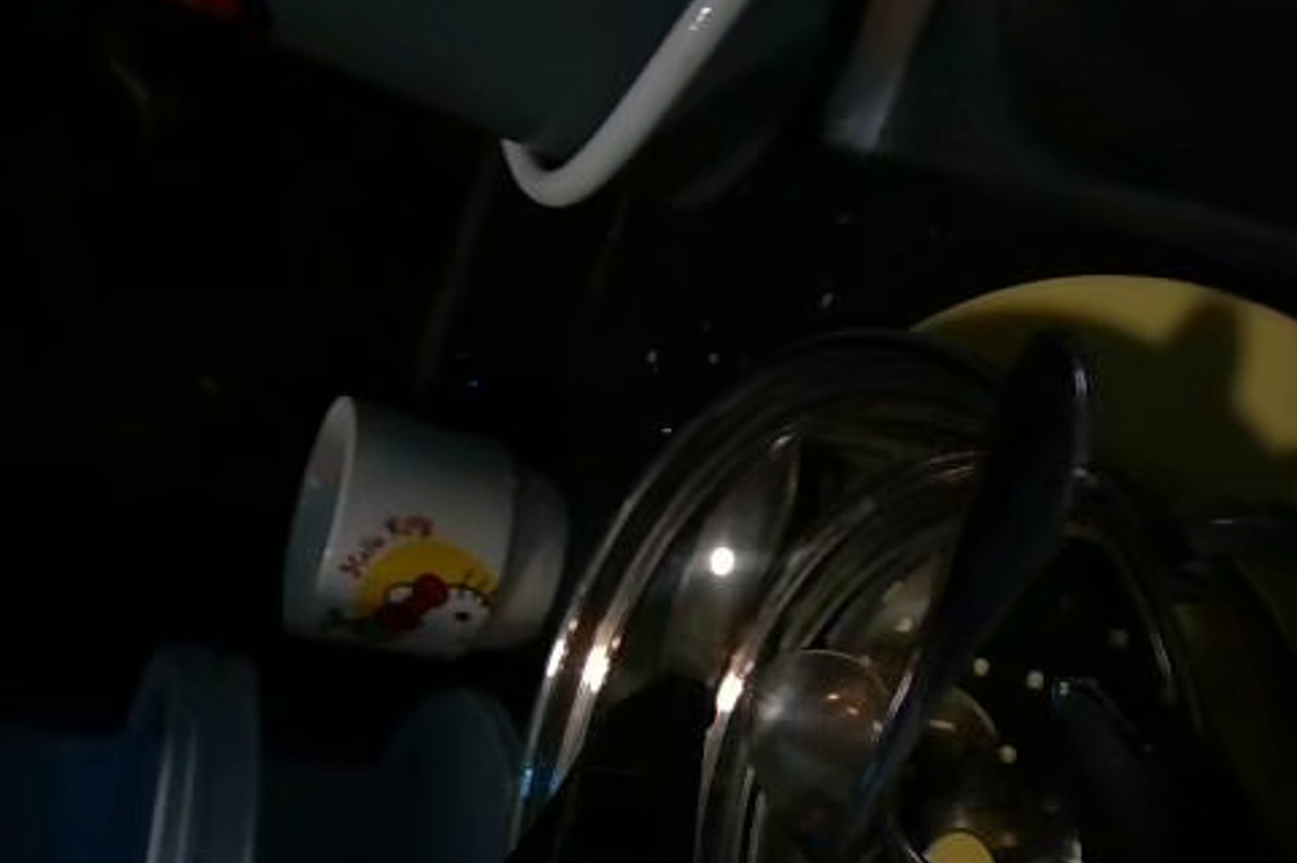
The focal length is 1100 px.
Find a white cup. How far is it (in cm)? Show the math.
Pixel: (427, 548)
Endpoints: (400, 652), (455, 432)
Span in the image = sqrt((455 - 400)**2 + (652 - 432)**2) = 227 px
True span ~ 7.8 cm
Distance from the camera = focal length * true span / span in the image = 1100 * 7.8 / 227 = 37.8 cm
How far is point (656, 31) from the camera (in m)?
0.290
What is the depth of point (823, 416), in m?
0.200
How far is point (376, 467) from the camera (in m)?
0.351
